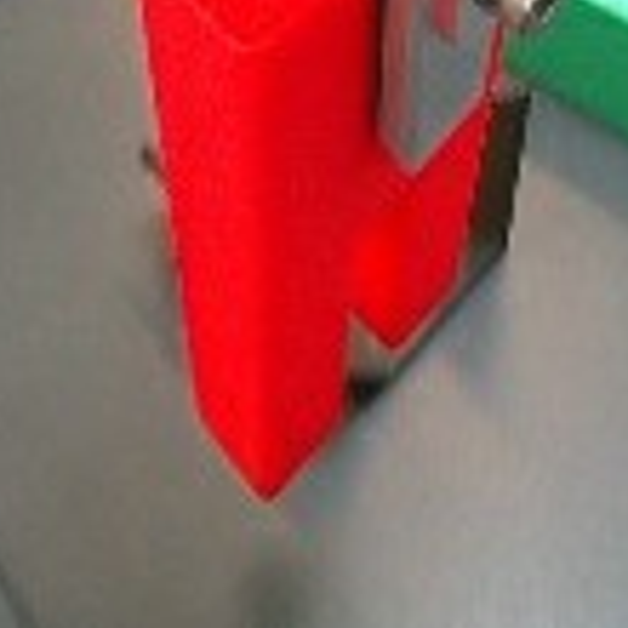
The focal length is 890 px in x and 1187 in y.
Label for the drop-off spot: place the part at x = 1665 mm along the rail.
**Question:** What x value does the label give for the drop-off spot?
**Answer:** 1665 mm

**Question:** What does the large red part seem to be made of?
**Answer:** Probably plastic

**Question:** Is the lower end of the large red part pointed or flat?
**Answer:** Pointed

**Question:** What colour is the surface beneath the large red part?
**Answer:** The surface beneath the large red part is grey.

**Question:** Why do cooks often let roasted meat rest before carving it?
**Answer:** Resting helps the meat hold on to its juices when it is cut.

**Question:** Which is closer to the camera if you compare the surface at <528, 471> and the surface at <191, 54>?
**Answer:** the surface at <191, 54>

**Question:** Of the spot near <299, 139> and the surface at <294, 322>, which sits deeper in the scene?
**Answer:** the surface at <294, 322>

